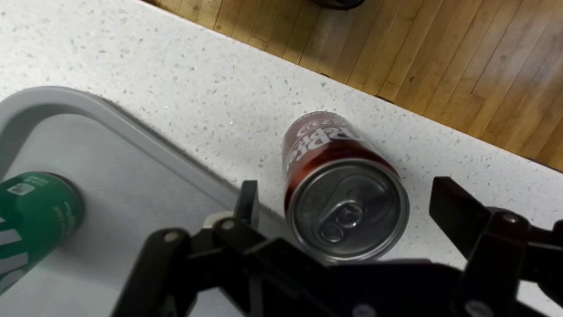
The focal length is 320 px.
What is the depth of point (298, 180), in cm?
14.0
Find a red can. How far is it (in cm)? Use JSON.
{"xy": [346, 198], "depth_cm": 14.0}
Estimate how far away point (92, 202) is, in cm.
24.7
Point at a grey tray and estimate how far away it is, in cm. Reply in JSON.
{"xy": [69, 137], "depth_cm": 23.1}
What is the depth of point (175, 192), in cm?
24.7
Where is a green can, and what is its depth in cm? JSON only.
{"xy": [42, 207], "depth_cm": 20.8}
